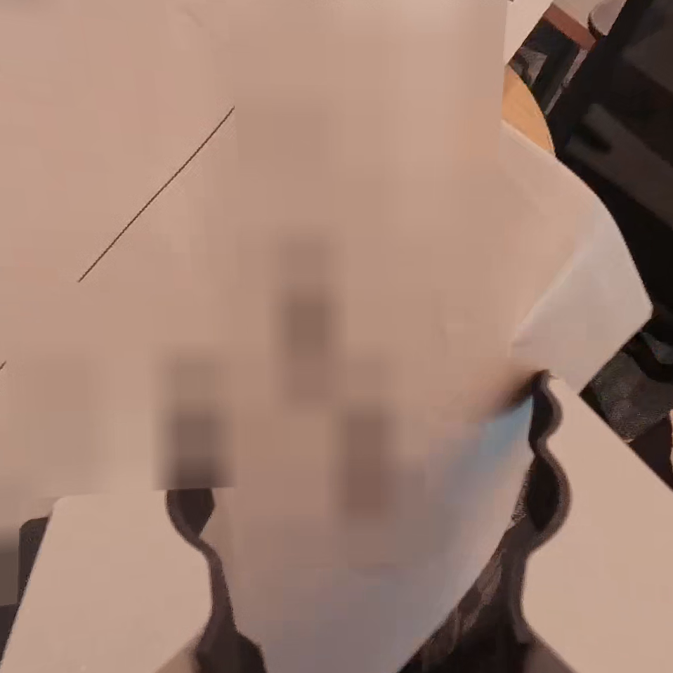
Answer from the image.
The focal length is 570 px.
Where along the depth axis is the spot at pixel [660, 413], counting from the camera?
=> roughly 150.5 cm
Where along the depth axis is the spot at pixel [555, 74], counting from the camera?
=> roughly 174.0 cm
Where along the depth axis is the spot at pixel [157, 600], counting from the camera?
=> roughly 7.1 cm
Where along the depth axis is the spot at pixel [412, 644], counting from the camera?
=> roughly 13.4 cm
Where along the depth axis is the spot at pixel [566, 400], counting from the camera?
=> roughly 11.5 cm
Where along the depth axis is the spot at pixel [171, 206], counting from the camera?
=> roughly 15.4 cm
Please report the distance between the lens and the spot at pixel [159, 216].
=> roughly 15.5 cm
